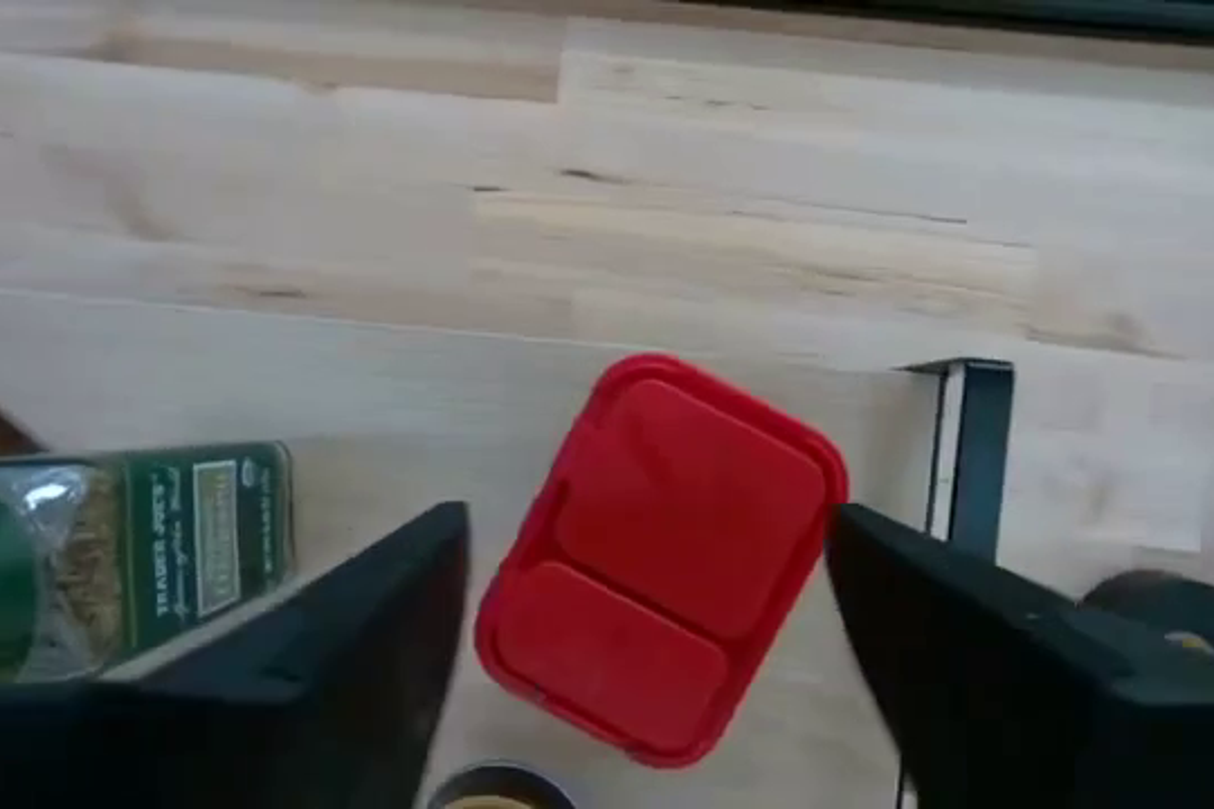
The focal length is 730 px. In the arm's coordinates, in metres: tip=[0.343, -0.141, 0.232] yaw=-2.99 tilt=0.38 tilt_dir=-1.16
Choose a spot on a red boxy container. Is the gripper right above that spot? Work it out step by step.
Red boxy container: pixel (657, 562)
Where the gripper would land: (657, 516)
Offset right in the image ≈ 0.000 m
Offset up in the image ≈ -0.008 m
Image right, in the arm's axes = (cos(yaw), sin(yaw)) = (cos(-2.99), sin(-2.99)) = (-0.989, -0.151)
Image up, in the arm's axes = (-sin(yaw), cos(yaw)) = (0.151, -0.989)
Move = offset right × image right + offset up × image up = 0.000 × (-0.989, -0.151) + (-0.008) × (0.151, -0.989) = (-0.001, 0.008) m
Goal = tip + move = (0.343, -0.141) + (-0.001, 0.008) = (0.342, -0.133) m
Length of the move = √((-0.001)² + 0.008²) = 0.008 m
Lined up (within 0.02 m)? 0.008 < 0.02, so yes
